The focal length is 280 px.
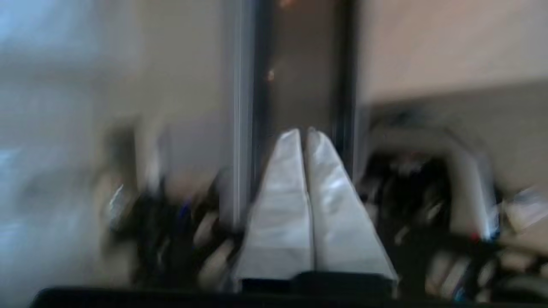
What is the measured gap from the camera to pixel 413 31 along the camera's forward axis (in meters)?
0.418

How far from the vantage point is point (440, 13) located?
1.284 ft

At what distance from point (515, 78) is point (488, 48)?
0.051 m

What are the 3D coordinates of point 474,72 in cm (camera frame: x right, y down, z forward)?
(27.2, -11.2, 37.6)

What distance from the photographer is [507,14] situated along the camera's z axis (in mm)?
344

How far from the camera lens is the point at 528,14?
332 millimetres

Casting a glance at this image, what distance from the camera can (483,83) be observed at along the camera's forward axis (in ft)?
1.219

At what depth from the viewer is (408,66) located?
43.1 cm

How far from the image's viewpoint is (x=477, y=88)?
1.238 ft

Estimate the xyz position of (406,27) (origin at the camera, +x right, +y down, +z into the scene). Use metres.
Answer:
(0.201, -0.195, 0.424)

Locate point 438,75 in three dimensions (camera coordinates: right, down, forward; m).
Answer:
(0.240, -0.116, 0.406)

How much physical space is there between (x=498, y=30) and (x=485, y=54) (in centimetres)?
3.0

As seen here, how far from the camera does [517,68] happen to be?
1.137ft

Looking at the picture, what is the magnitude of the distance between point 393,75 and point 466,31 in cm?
10.9

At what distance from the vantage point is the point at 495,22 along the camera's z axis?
1.154 feet
